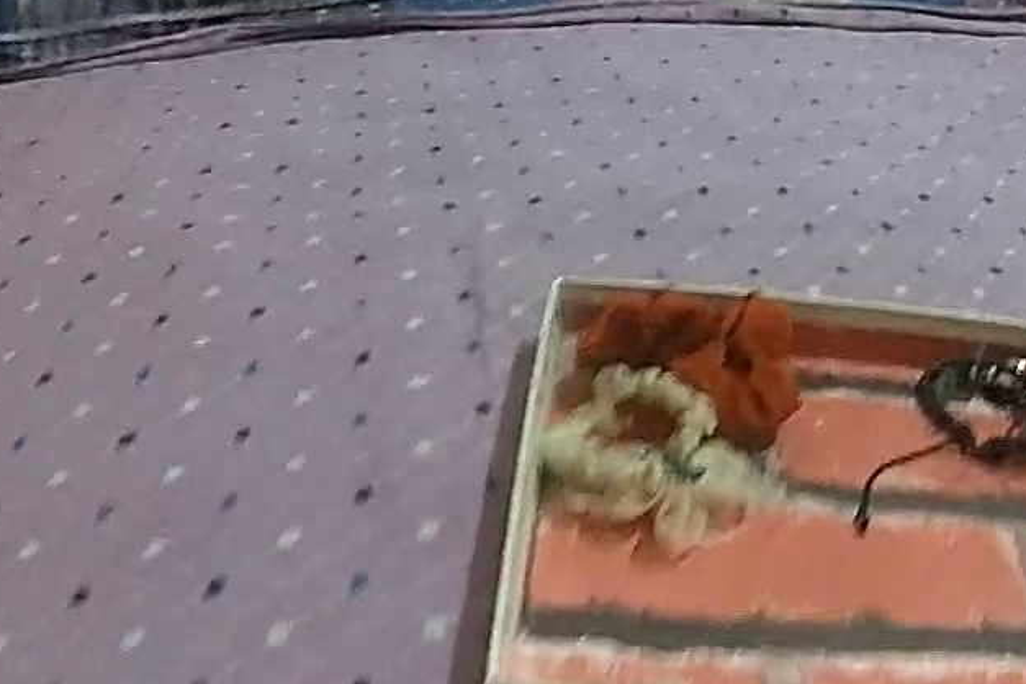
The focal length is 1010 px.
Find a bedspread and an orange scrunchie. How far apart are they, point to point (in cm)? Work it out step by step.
Bedspread: at (87, 445), depth ≈ 43.8 cm
Orange scrunchie: at (733, 357), depth ≈ 41.1 cm
Gap across the image ≈ 28.6 cm
Depth gap = 43.8 − 41.1 = 2.7 cm
Total distance = √(gap across the image² + depth gap²) = √(28.6² + 2.7²) = 28.7 cm
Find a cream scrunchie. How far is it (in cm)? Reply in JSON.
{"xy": [688, 483], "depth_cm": 37.3}
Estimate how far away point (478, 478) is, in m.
0.41
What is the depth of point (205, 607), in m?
0.36
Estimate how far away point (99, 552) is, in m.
0.38
